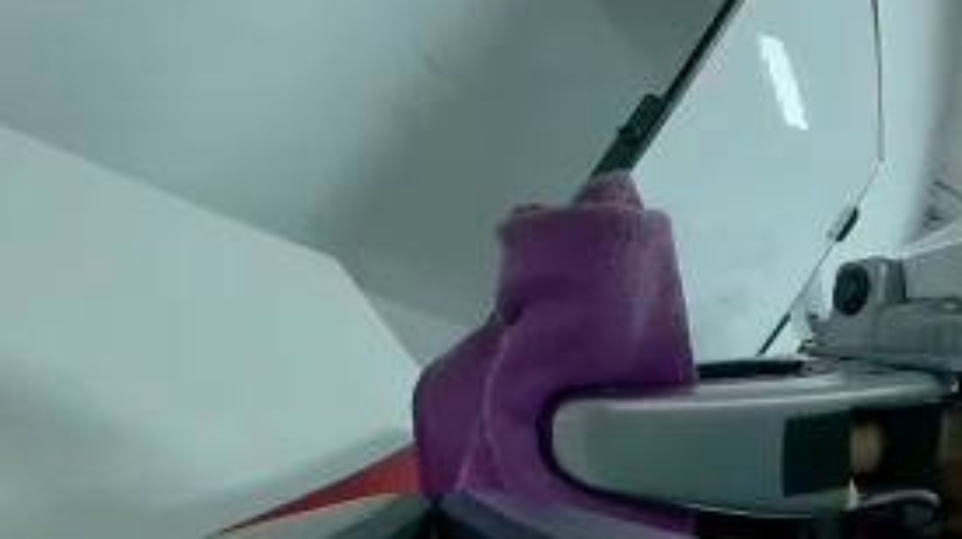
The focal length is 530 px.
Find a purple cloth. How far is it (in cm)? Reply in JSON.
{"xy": [585, 274], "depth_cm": 13.4}
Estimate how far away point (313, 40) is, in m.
0.67
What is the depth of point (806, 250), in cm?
122.1
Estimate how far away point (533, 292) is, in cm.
13.9
